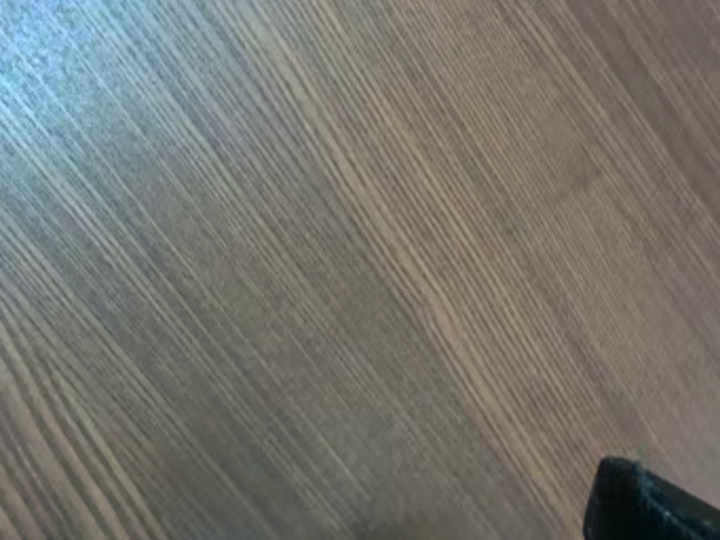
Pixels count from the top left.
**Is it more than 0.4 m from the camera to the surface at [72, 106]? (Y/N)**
N.

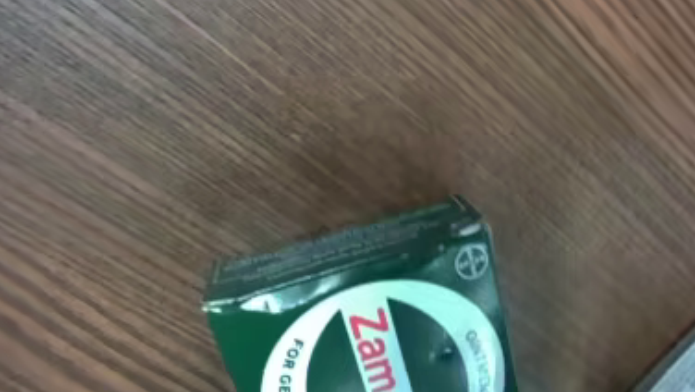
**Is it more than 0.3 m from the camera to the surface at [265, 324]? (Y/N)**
N.

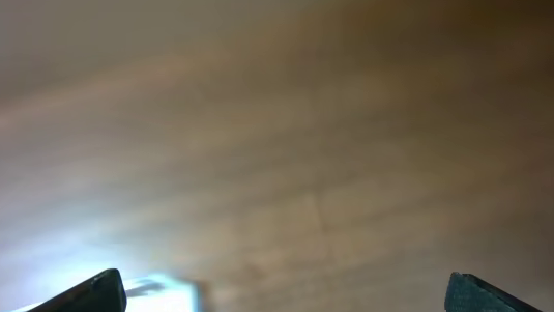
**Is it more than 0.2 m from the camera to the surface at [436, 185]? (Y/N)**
Y.

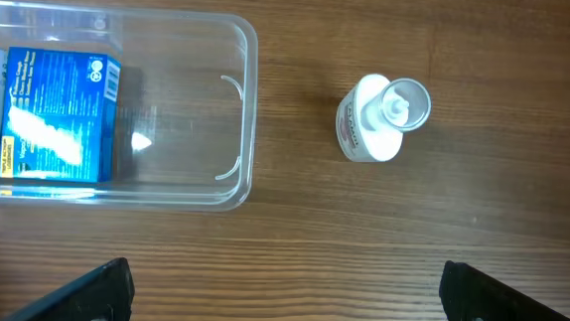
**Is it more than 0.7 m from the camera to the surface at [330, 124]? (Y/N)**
N.

